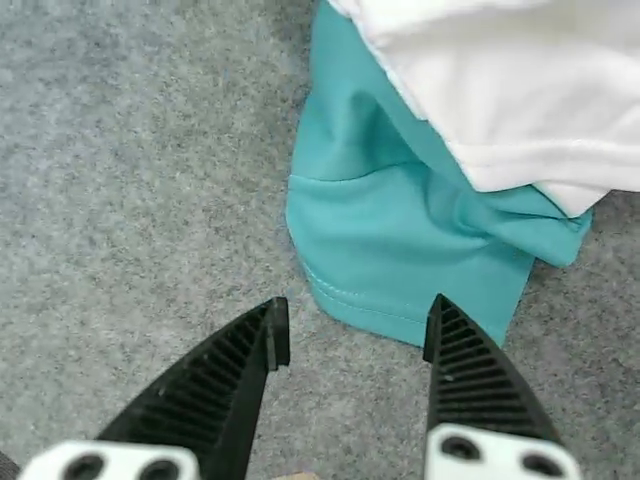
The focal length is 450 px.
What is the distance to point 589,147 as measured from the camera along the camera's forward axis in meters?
0.158

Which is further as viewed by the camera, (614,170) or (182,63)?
(182,63)

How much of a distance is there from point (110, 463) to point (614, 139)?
17.8 centimetres

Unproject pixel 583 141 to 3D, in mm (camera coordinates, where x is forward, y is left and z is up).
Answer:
(157, -94, 32)

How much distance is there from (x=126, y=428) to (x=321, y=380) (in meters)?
0.130

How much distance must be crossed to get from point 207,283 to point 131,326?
4.0cm

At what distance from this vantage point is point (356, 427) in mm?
206

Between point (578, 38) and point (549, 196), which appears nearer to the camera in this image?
point (578, 38)

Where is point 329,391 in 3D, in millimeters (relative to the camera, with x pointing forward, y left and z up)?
(204, -9, -70)

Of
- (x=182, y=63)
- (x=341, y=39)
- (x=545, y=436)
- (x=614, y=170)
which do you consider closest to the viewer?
(x=545, y=436)

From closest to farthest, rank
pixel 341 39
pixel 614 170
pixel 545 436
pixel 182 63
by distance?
pixel 545 436, pixel 341 39, pixel 614 170, pixel 182 63

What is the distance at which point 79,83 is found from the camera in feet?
0.624

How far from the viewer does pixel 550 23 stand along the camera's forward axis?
132mm

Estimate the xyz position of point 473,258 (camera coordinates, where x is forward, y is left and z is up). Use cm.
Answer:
(18.8, -6.8, -0.9)

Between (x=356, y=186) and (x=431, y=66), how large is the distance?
0.157 feet

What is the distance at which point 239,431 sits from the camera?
0.094 meters

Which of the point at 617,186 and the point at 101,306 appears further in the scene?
the point at 101,306

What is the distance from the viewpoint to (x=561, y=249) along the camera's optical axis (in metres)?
0.169

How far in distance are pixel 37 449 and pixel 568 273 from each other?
25.1 centimetres

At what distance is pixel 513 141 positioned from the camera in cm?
14.8

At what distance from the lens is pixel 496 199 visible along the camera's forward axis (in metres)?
0.165

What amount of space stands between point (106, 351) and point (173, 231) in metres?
0.063

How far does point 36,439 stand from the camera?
0.210m
